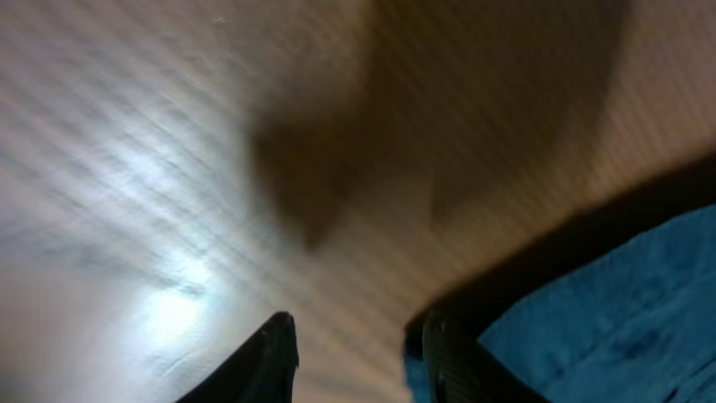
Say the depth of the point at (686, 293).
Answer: 146 millimetres
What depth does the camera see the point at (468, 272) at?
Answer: 132 millimetres
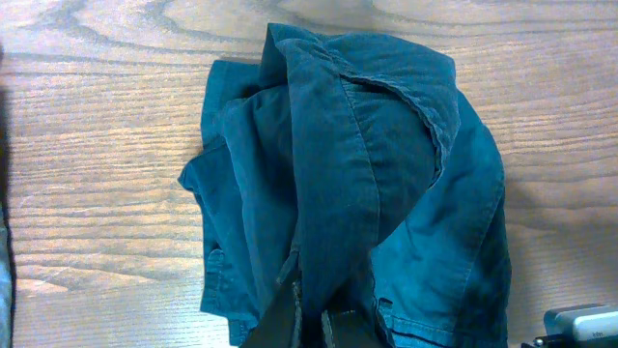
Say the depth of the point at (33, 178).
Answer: 280 millimetres
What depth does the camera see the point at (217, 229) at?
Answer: 269 millimetres
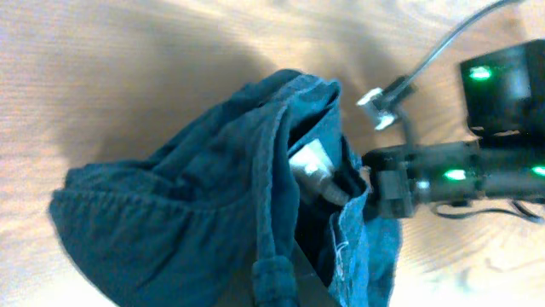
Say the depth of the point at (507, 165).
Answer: 216 millimetres
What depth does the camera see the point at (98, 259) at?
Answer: 178 millimetres
